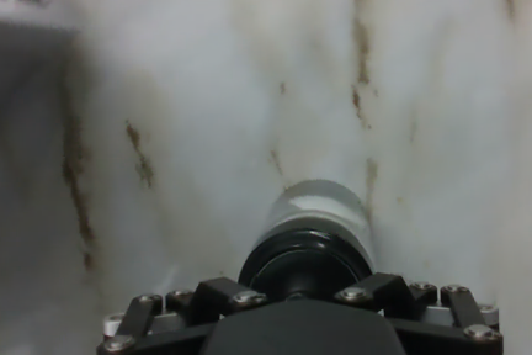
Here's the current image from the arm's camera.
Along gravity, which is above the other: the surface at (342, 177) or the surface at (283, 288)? The surface at (283, 288).
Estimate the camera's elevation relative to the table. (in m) 0.348 m.
